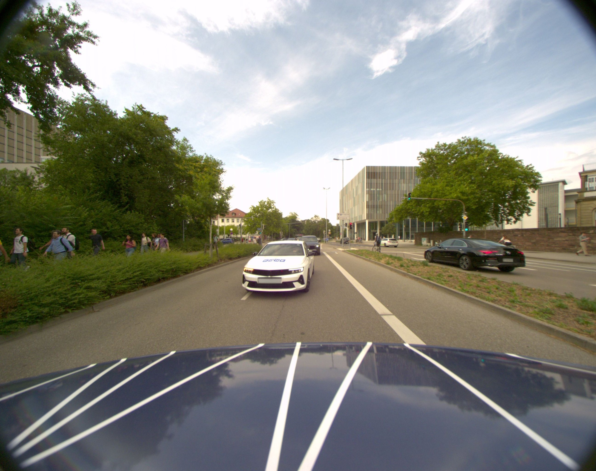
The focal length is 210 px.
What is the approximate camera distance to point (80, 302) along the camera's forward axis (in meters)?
4.30

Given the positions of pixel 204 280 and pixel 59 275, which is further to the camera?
pixel 204 280

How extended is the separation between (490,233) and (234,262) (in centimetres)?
2904

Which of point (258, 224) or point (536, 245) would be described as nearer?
point (536, 245)

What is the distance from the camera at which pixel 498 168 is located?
26096 millimetres

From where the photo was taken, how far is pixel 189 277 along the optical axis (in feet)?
27.4

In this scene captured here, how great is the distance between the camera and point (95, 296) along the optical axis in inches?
188

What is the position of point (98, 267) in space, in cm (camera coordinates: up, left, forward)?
(-77, 526, 549)

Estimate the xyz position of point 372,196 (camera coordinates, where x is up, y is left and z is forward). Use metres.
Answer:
(15.42, -27.36, 77.73)

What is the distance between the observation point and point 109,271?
568 centimetres

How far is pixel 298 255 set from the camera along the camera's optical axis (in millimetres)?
7305

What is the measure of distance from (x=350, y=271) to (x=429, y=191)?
25.3 metres

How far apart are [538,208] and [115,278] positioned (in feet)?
231

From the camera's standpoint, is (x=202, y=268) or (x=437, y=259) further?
(x=437, y=259)

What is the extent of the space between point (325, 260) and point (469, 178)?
26.3 metres

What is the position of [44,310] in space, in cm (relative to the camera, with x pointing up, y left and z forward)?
(-126, 446, 367)

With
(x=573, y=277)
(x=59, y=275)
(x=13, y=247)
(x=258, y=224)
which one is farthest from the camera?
(x=258, y=224)

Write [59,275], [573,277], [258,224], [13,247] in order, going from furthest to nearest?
[258,224]
[573,277]
[13,247]
[59,275]

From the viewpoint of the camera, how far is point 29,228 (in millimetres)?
9074

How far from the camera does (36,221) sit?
944 centimetres

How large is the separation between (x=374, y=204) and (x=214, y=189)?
74482 millimetres

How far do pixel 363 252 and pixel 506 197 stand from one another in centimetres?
2421

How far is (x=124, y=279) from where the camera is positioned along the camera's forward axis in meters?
5.59
